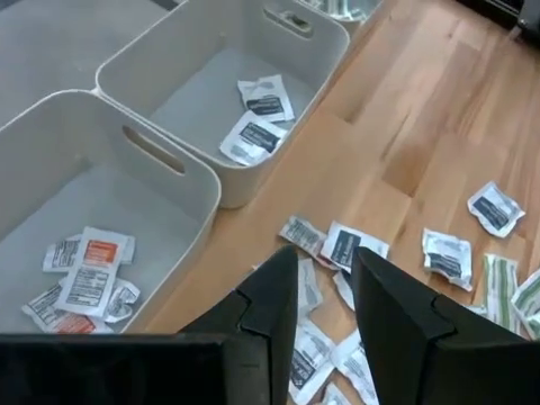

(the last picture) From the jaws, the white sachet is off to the right as seen in the photo.
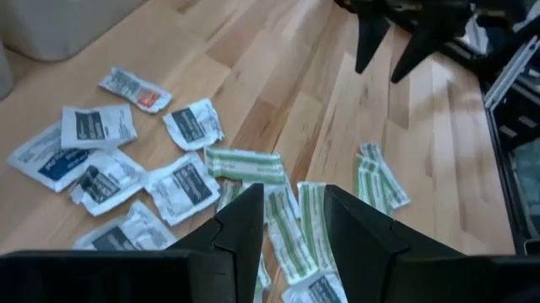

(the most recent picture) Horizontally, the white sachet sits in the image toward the left.
